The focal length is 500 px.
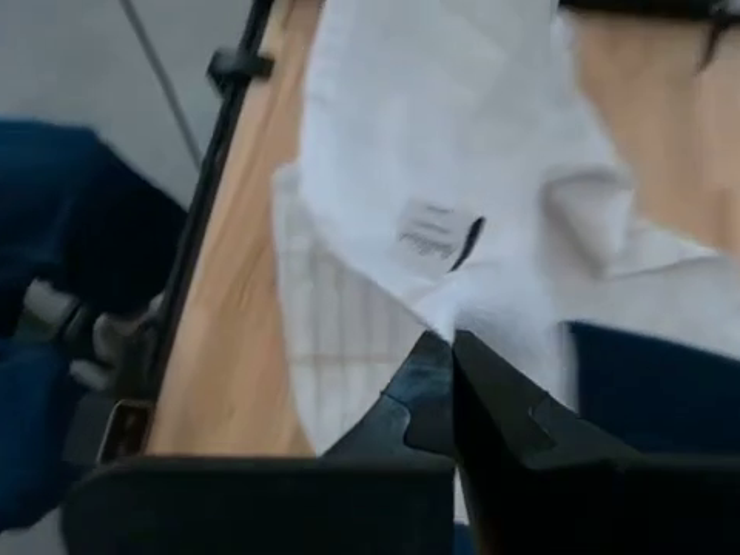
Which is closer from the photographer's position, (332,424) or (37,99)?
(332,424)

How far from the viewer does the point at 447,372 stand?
82 millimetres

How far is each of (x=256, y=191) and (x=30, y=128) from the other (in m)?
0.298

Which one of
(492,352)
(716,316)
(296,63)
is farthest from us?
(296,63)

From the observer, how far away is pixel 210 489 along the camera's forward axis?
0.111ft

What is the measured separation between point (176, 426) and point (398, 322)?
18.8 cm

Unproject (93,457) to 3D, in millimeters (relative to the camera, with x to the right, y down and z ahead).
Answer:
(-178, 116, 331)

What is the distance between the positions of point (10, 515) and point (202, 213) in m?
0.343

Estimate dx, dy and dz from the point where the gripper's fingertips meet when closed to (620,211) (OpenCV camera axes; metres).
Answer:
(0.176, -0.068, 0.262)

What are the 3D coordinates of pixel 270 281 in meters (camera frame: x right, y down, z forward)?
(-0.081, 0.003, 0.414)

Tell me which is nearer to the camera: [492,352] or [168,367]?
[492,352]

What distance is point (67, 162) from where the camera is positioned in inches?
21.21

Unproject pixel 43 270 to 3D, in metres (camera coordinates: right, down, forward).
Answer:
(-0.351, -0.008, 0.555)

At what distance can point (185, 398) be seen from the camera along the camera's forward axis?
39.6cm

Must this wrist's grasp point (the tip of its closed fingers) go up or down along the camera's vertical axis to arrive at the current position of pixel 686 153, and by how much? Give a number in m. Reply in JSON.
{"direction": "up", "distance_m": 0.123}

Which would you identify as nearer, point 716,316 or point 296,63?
point 716,316

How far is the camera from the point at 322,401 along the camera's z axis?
38.1cm

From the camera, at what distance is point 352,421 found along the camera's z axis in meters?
0.374

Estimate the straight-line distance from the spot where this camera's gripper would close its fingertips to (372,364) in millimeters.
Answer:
282

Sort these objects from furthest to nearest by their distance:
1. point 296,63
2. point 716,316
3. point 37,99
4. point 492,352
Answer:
1. point 37,99
2. point 296,63
3. point 716,316
4. point 492,352

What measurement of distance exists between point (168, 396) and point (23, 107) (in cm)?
139.9

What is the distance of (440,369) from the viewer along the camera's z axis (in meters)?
0.084

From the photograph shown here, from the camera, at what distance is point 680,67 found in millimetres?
426

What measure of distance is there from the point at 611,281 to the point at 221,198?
0.332 meters

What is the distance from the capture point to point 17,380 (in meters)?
0.501

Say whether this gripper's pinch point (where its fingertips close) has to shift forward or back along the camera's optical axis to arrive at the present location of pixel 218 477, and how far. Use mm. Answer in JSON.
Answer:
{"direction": "back", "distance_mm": 75}

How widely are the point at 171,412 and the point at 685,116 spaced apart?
0.493 m
